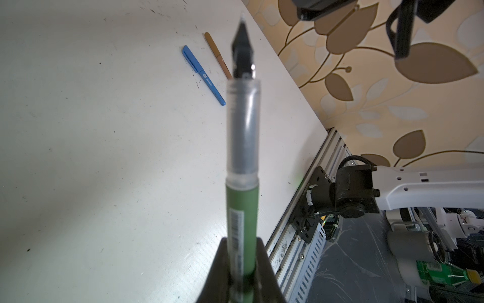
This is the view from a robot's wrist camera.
**Question:** Please report the left/right offset of the orange-brown pen near (209, 39) from the gripper. Give it in m. Reply in plain English.
**Answer:** From here, 0.071m to the left.

**Question:** Operator question: how far should I jog the arm left/right and up/down to center on the blue pen near (189, 56)? Give it in m. Reply in plain English.
**Answer:** Needs 0.105m to the left and 0.095m up to point at the blue pen near (189, 56).

**Question:** Which gripper-frame move puts the fingers right at the barcode sticker near (236, 215)? Give it in m. Reply in plain English.
**Answer:** Move 0.001m to the left, 0.041m up and 0.017m back.

